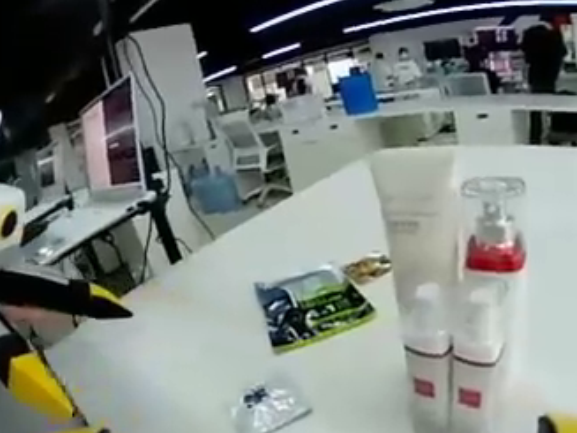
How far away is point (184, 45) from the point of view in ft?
14.01

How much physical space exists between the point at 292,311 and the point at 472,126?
7.119 feet

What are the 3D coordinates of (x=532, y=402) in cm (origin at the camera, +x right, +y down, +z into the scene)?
(18.1, 13.4, 20.7)

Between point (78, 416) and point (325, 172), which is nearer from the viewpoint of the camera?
point (78, 416)

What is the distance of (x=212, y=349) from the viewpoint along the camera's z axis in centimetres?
39.2

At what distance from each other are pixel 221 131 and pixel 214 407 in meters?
3.74

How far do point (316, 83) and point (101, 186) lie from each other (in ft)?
16.28

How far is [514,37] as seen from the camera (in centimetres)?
362.5

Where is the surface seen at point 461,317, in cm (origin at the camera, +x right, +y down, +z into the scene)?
(9.2, 5.2, 17.8)

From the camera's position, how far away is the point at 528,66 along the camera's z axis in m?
2.97

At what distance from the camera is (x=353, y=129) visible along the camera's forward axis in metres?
2.77

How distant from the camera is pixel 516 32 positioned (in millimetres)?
3617

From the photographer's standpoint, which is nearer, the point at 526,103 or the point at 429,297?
the point at 429,297

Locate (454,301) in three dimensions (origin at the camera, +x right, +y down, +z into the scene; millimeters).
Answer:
(90, 45, 184)

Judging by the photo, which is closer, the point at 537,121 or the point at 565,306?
the point at 565,306

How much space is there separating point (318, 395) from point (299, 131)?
2949mm

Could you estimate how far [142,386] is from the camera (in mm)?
353

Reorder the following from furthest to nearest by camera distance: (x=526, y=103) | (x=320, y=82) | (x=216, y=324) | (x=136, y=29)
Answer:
(x=320, y=82) > (x=136, y=29) > (x=526, y=103) > (x=216, y=324)

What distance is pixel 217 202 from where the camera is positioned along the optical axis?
375.6cm

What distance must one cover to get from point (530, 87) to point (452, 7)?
238.1 cm

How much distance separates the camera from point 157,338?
1.452ft

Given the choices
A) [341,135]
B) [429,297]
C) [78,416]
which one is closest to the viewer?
[429,297]

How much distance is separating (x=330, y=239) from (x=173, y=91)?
4.18 metres
